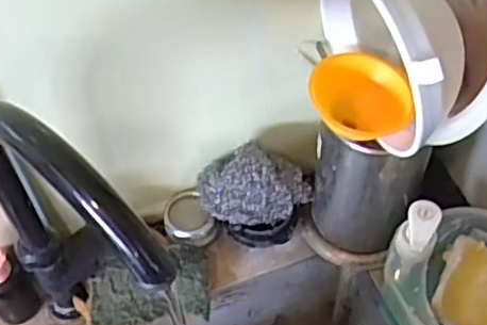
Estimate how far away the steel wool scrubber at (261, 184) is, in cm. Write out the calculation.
Edge pixels: (196, 185), (312, 185)
Real size ≈ 10.7 cm
Size in pixels = 312 - 196 = 116 px
Focal length ≈ 680 px
Depth = focal length * real size / size in pixels = 680 * 10.7 / 116 = 62.7 cm
